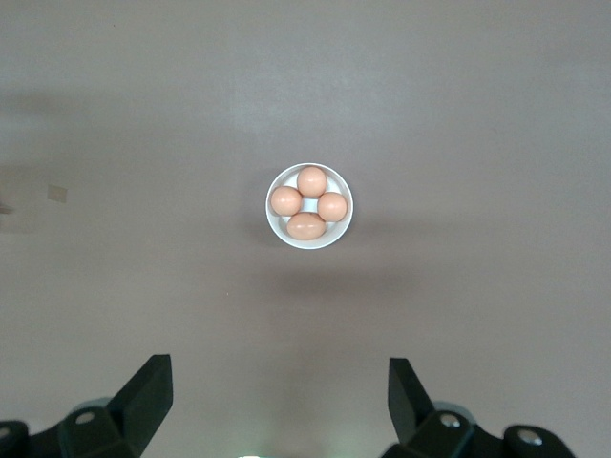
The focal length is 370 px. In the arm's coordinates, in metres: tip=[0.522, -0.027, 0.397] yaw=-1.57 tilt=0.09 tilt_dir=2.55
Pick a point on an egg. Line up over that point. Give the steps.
Egg: pixel (306, 226)
Spot straight below the gripper: (309, 225)
Error right in the image ≈ -0.004 m
Error up in the image ≈ -0.001 m
Image right, in the arm's axes = (cos(yaw), sin(yaw)) = (cos(-1.57), sin(-1.57)) = (0.001, -1.000)
Image up, in the arm's axes = (-sin(yaw), cos(yaw)) = (1.000, 0.001)
Move = error right × image right + error up × image up = -0.004 × (0.001, -1.000) + (-0.001) × (1.000, 0.001) = (-0.001, 0.004) m
New position = tip + move = (0.522, -0.027) + (-0.001, 0.004) = (0.521, -0.023) m
Length of the move = √((-0.001)² + 0.004²) = 0.004 m
Lined up to begin with (within 0.02 m)? 0.004 < 0.02, so yes
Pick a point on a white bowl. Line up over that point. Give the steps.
White bowl: pixel (287, 178)
Spot straight below the gripper: (309, 225)
Error right in the image ≈ -0.031 m
Error up in the image ≈ 0.063 m
Image right, in the arm's axes = (cos(yaw), sin(yaw)) = (cos(-1.57), sin(-1.57)) = (0.001, -1.000)
Image up, in the arm's axes = (-sin(yaw), cos(yaw)) = (1.000, 0.001)
Move = error right × image right + error up × image up = -0.031 × (0.001, -1.000) + 0.063 × (1.000, 0.001) = (0.063, 0.031) m
New position = tip + move = (0.522, -0.027) + (0.063, 0.031) = (0.585, 0.004) m
Length of the move = √(0.063² + 0.031²) = 0.070 m
Lined up to begin with (within 0.02 m)? 0.070 ≥ 0.02, so no
